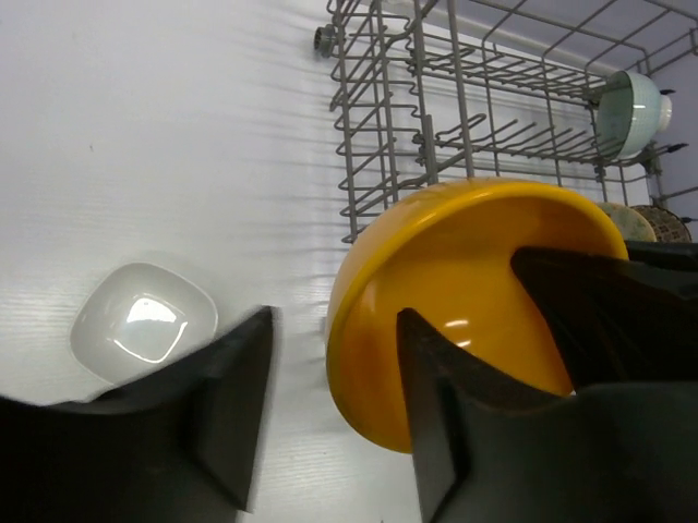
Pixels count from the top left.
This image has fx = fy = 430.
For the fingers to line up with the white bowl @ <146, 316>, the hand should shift 18.1 cm to the left.
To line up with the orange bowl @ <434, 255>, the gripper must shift right.
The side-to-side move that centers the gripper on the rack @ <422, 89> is 9.2 cm to the right.
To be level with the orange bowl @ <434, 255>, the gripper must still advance 3.9 cm.
